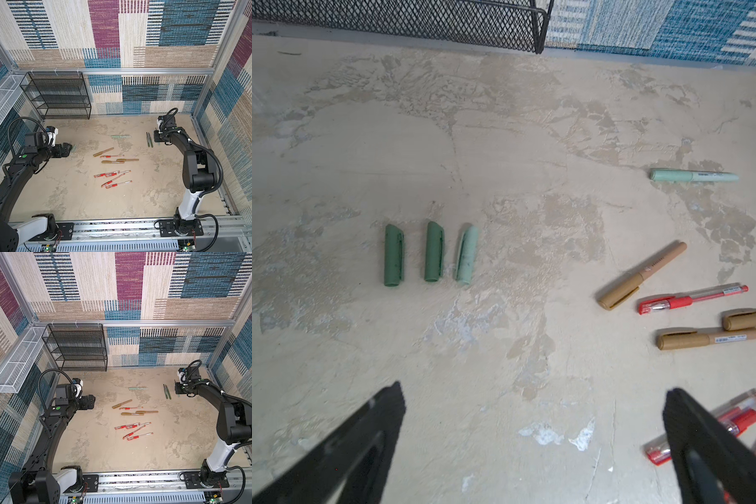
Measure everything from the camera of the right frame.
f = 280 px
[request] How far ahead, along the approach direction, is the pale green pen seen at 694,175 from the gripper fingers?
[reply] I'd say 31.5 cm.
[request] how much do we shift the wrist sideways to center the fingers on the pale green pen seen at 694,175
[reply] 22.3 cm to the right, roughly.
